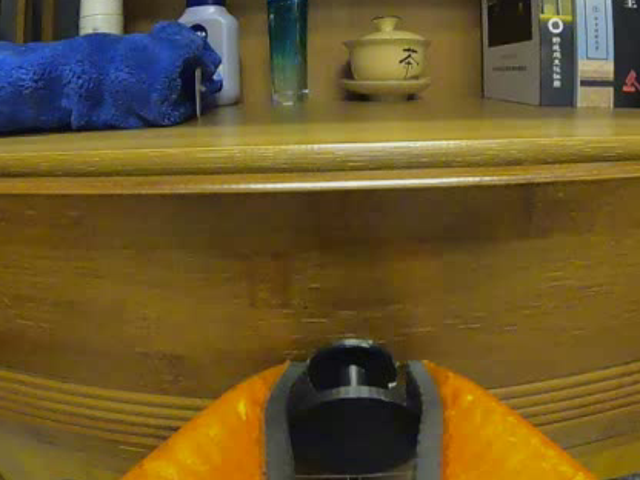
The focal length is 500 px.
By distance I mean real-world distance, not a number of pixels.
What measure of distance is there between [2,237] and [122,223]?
59 mm

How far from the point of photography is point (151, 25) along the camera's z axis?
1.624ft

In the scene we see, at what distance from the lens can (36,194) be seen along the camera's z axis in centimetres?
17.2

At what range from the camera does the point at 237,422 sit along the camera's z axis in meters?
0.125

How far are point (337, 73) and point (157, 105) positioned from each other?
0.985 ft

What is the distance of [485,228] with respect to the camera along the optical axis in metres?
0.171

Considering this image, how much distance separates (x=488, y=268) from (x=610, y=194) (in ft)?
0.188

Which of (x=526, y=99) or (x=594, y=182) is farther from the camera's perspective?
(x=526, y=99)

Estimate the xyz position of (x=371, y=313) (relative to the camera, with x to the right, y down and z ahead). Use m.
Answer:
(0.018, 0.031, 0.180)

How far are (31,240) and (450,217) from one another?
0.524 ft

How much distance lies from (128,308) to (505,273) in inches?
5.58

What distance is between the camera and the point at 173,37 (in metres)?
0.284

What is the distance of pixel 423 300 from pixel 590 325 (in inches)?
2.95

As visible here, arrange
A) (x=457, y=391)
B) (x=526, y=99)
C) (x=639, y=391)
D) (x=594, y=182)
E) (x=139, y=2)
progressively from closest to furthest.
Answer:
1. (x=457, y=391)
2. (x=594, y=182)
3. (x=639, y=391)
4. (x=526, y=99)
5. (x=139, y=2)

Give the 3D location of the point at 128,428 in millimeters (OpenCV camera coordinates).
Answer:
(-86, 100, 201)

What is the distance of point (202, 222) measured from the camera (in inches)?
6.78

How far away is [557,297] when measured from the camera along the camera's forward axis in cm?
18.0

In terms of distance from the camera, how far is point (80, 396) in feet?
0.661

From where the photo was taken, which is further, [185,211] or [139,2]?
[139,2]

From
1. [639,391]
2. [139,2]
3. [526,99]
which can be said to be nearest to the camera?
[639,391]

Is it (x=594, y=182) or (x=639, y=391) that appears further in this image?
(x=639, y=391)

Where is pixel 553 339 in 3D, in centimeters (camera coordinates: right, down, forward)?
(9.3, 4.9, 18.6)

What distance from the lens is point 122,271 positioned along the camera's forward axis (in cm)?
17.9
